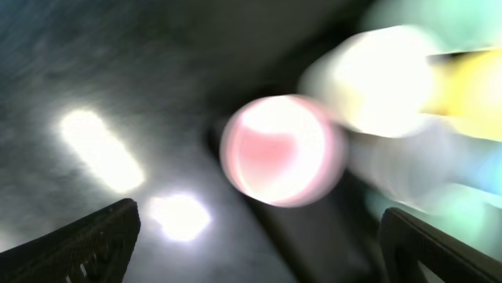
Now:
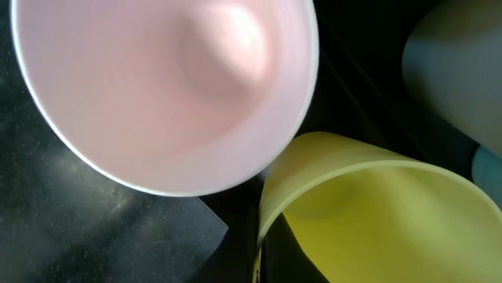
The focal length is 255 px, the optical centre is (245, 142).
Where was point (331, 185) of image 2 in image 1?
[298, 214]
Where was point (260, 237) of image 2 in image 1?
on the gripper
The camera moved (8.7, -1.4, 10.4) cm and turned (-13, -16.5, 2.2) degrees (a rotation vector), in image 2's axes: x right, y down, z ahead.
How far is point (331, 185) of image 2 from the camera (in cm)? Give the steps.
Match in image 1: (298, 214)
Lens distortion: small
Corrected for the turn = (298, 214) rotated by (13, 16.5, -2.2) degrees = (380, 155)
Shift in x = 380 − 331 = 49 px
Pixels from centre = 380 − 245 = 135 px
Depth = (focal length × move right − pixels from centre × move ahead) / shift = (255 × 8.7 − 135 × 10.4) / 49 = (2218.5 − 1404) / 49 = 814.5 / 49 = 16.6 cm
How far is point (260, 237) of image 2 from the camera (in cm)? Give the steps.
Match in image 1: it moves with the camera, so can't triangulate
Depth ≈ 7.5 cm
